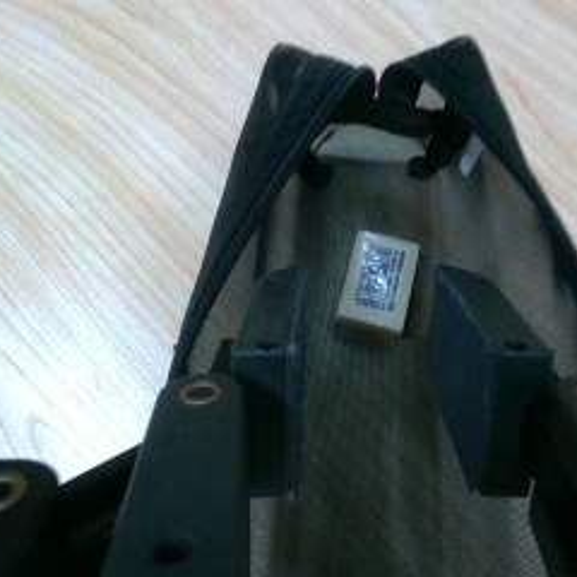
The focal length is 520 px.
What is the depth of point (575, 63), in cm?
22.0
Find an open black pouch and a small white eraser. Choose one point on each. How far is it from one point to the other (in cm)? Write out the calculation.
Open black pouch: pixel (289, 157), depth ≈ 12.3 cm
Small white eraser: pixel (378, 282), depth ≈ 17.9 cm
Gap in the image plane ≈ 4.0 cm
Depth gap = 17.9 - 12.3 = 5.6 cm
Straight-line distance = √(gap in the image plane² + depth gap²) = √(4.0² + 5.6²) = 6.9 cm
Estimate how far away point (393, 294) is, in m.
0.18
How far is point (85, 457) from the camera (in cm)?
17.3
